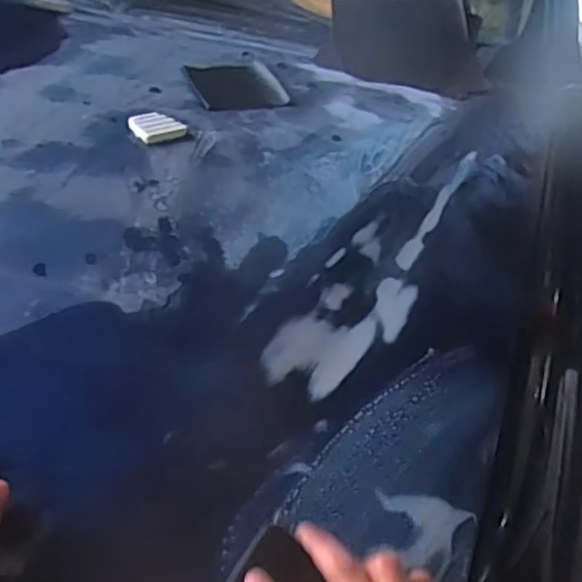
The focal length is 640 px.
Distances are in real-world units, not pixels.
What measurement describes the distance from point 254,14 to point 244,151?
0.510 metres

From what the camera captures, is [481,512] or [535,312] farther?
[535,312]

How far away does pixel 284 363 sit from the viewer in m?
0.519

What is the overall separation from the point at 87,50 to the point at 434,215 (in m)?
0.581

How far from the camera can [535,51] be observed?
3.670 ft

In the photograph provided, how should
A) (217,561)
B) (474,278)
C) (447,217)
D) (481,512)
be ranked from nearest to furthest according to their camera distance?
(217,561) < (481,512) < (474,278) < (447,217)

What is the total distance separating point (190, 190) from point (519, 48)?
0.762 m

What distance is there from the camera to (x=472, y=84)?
0.978 metres

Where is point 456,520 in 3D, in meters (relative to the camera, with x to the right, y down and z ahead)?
(0.121, 0.168, 0.456)

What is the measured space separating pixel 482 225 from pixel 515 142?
0.217 meters

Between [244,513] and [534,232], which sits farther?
[534,232]

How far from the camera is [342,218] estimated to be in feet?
2.166

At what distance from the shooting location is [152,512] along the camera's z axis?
16.93 inches

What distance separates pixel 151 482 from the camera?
441 mm

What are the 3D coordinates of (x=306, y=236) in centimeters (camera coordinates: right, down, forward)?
(1.5, -5.4, 63.1)

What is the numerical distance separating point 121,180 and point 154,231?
0.308 feet

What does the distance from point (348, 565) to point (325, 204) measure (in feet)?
1.295

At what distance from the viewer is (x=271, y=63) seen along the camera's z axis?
959 millimetres

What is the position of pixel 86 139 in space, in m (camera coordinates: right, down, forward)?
(-0.229, -0.169, 0.729)

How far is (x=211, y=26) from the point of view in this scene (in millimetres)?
1110

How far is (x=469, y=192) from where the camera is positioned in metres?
0.746

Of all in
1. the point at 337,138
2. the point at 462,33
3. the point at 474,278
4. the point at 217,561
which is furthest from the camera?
the point at 462,33
